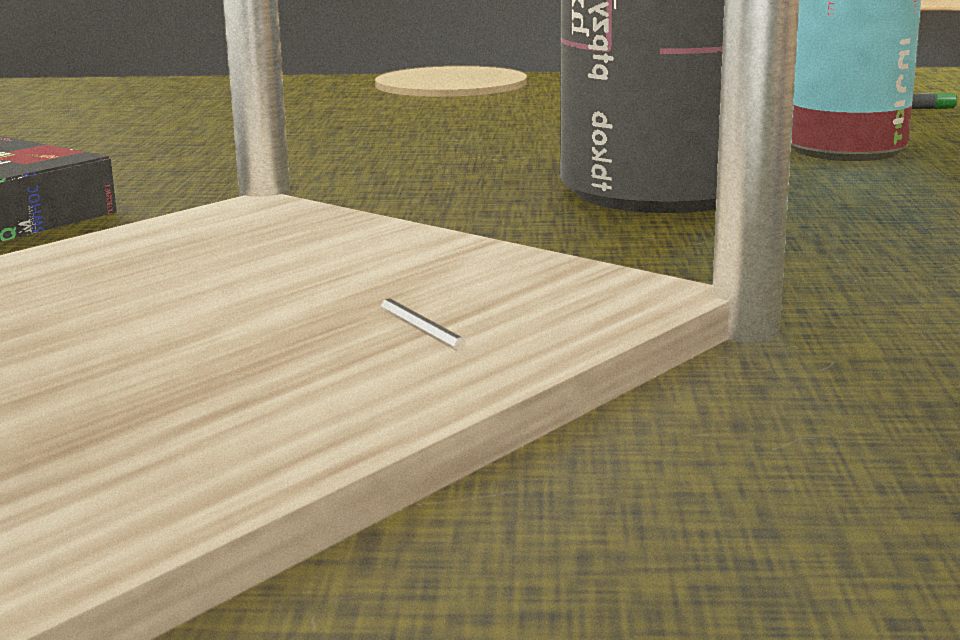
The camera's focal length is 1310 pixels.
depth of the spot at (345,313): 357 mm.
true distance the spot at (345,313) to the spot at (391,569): 121 mm.
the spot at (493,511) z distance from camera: 270 mm.
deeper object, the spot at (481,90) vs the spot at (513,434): The spot at (481,90).
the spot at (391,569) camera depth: 248 mm.
